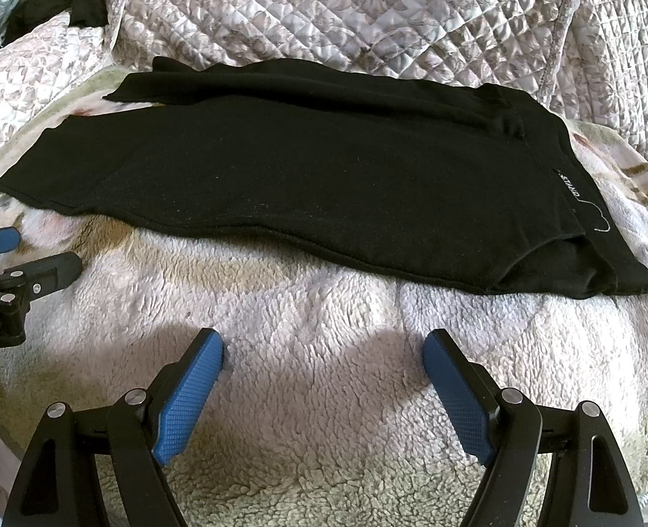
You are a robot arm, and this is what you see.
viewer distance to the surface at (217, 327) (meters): 0.117
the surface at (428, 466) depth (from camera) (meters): 0.084
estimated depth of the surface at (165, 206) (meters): 0.156
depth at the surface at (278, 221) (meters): 0.145
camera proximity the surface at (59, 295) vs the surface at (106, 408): surface at (106, 408)
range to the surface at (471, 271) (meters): 0.129
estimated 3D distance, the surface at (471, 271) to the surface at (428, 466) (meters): 0.086
